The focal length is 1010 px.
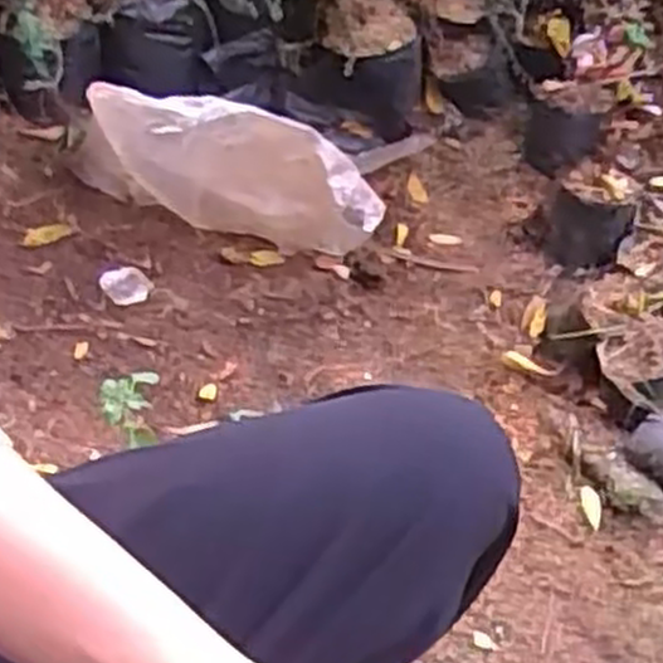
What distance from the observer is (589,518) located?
115.7cm

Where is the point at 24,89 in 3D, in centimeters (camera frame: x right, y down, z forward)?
(-45.6, -35.8, 150.5)

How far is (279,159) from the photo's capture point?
4.714 ft

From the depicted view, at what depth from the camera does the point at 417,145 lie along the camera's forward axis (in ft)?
5.439

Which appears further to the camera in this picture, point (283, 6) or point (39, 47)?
point (283, 6)

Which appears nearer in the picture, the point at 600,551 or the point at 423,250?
the point at 600,551

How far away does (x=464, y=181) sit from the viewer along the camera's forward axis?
64.83 inches

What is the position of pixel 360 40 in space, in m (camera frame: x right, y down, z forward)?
(0.043, -0.440, 1.559)

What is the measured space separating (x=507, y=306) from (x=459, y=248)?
0.146m

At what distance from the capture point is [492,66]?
65.46 inches

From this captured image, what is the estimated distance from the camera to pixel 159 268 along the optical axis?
1.442 meters

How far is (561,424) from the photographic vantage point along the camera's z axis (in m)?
1.279

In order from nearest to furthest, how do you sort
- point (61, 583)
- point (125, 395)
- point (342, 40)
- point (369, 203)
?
point (61, 583) < point (125, 395) < point (369, 203) < point (342, 40)

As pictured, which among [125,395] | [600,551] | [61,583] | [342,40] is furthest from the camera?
[342,40]

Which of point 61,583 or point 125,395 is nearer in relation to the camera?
point 61,583

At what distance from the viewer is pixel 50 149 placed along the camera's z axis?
1.560 metres

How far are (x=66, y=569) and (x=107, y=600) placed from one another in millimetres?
19

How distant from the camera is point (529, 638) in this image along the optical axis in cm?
98.8

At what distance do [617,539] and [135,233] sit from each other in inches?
31.29

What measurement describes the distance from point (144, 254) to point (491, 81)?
0.641 metres

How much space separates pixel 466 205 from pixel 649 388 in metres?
0.508

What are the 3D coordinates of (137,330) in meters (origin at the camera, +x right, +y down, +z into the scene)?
(-0.263, -0.002, 1.365)

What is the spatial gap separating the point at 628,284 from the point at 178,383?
1.982ft
